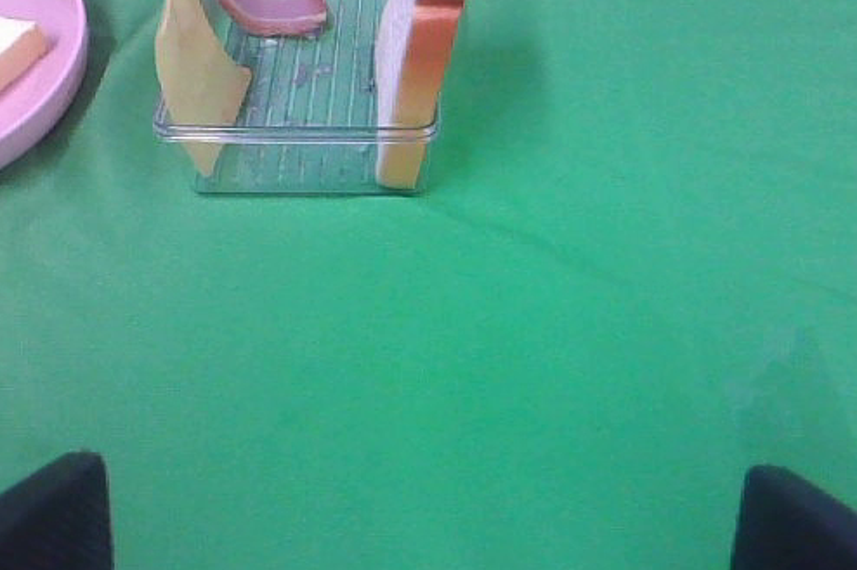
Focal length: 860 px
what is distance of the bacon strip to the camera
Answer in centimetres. About 50.6 cm
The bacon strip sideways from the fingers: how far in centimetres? Left by 8.4 cm
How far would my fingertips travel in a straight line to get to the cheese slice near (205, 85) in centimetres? About 36.1 cm
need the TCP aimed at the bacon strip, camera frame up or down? Up
